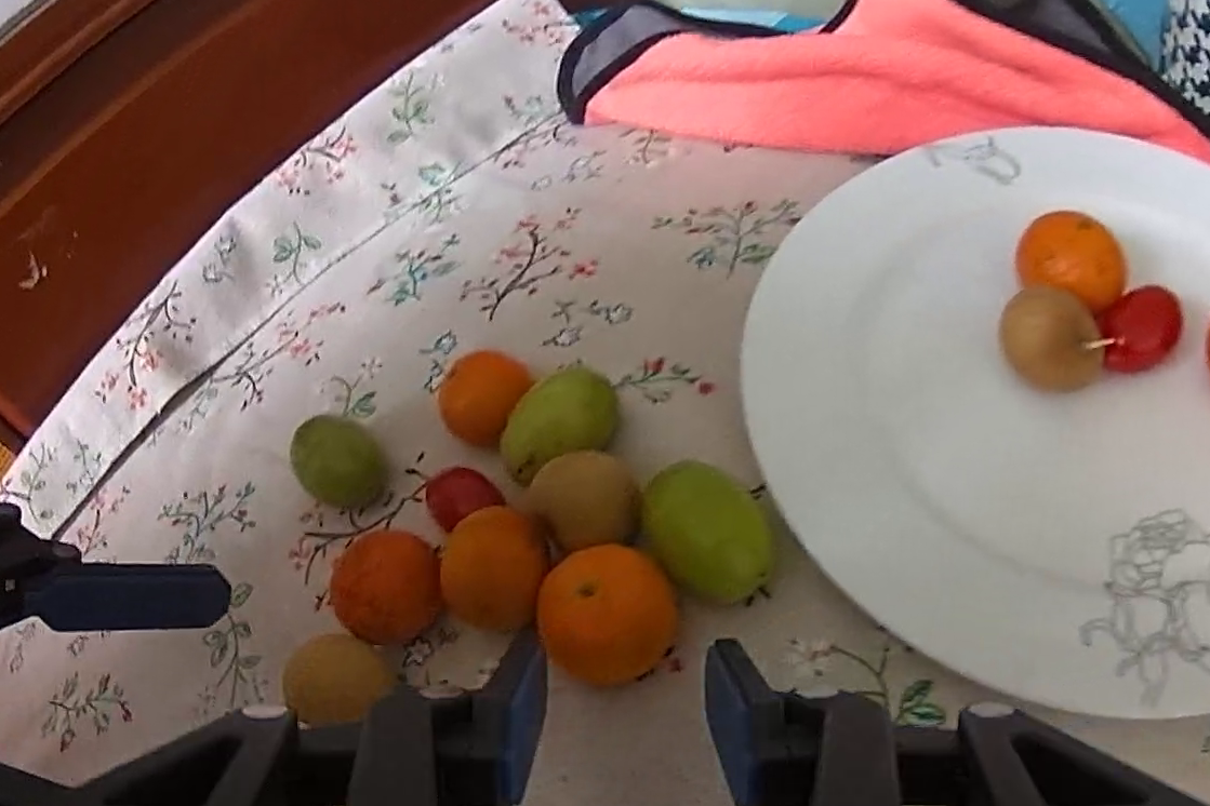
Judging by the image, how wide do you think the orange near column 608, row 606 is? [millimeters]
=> 32 millimeters
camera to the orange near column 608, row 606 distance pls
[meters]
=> 0.176 meters
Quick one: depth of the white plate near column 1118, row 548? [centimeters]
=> 16.5 centimeters
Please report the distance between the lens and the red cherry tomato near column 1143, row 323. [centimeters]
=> 17.8 centimeters
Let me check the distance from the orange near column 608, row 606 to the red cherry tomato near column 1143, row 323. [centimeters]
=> 15.7 centimeters
